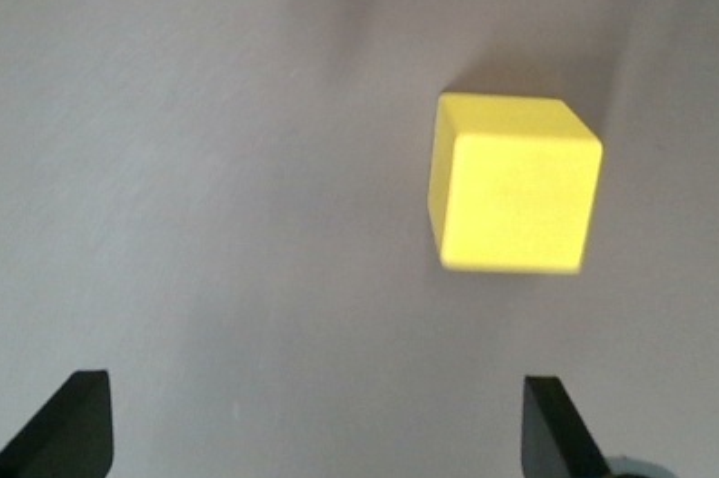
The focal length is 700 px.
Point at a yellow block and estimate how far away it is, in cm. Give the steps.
Position in the image: (517, 158)
Opposite edges: (509, 271), (519, 99)
Span in the image = √((519 - 509)² + (271 - 99)²) = 172 px
Actual span ≈ 6.4 cm
Distance = focal length × actual span / span in the image = 700 × 6.4 / 172 = 26.0 cm
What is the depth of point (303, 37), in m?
0.26
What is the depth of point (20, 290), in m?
0.30
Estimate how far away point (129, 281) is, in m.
0.30
